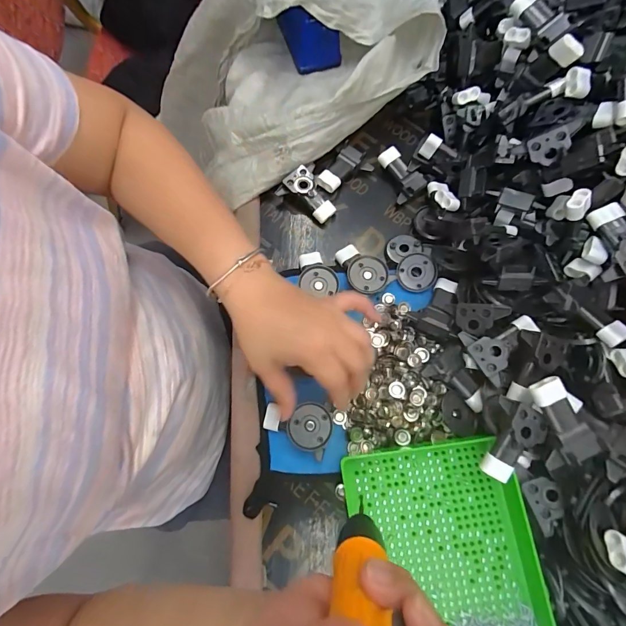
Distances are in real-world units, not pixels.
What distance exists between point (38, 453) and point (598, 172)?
48.9 cm

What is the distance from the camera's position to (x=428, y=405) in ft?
1.168

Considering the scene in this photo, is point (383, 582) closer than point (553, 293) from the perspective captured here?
Yes

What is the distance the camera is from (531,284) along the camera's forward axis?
34.9cm

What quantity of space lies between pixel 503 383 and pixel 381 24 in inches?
17.75

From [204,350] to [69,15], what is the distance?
100.1 centimetres

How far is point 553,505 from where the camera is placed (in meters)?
0.300

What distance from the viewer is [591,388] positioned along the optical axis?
12.35 inches

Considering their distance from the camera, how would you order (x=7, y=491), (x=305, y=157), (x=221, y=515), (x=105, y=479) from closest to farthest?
(x=7, y=491)
(x=105, y=479)
(x=305, y=157)
(x=221, y=515)

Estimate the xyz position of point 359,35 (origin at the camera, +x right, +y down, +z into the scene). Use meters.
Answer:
(0.059, -0.353, 0.445)

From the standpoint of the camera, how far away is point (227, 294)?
28.4 centimetres

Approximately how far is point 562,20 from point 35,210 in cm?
49.0

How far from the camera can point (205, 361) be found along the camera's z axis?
396 mm

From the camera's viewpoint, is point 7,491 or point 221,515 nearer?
point 7,491

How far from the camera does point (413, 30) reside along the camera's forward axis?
41.4cm

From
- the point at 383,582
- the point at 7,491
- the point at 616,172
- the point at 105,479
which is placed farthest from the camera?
the point at 616,172

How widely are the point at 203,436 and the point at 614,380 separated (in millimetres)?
412

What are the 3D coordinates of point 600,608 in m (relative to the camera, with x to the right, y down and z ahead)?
(0.217, 0.222, 0.280)

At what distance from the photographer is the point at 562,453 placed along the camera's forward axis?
286mm

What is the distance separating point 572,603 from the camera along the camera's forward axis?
0.940ft

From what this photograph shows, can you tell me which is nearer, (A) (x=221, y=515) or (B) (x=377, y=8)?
(B) (x=377, y=8)

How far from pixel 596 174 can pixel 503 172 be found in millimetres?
83

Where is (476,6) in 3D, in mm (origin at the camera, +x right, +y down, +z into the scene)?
(199, -374, 427)
